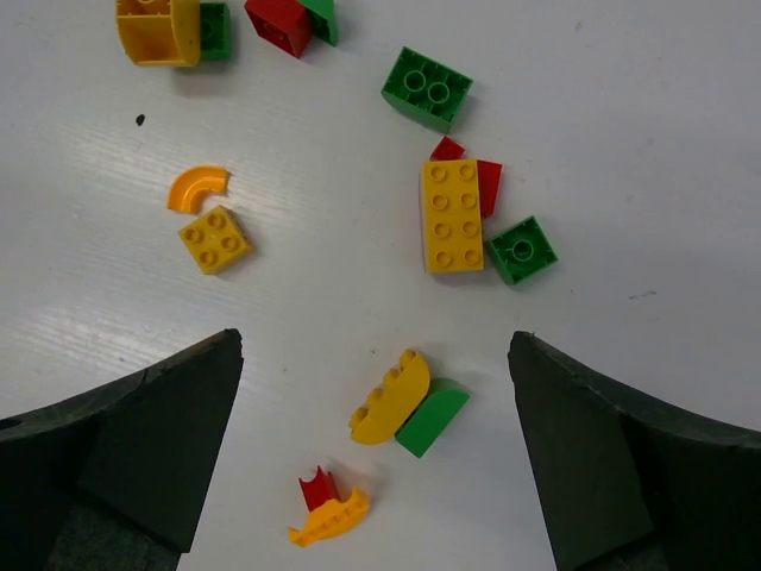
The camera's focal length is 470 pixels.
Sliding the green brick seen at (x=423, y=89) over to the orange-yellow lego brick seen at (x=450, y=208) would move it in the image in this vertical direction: down.
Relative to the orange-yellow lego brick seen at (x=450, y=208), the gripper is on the left.
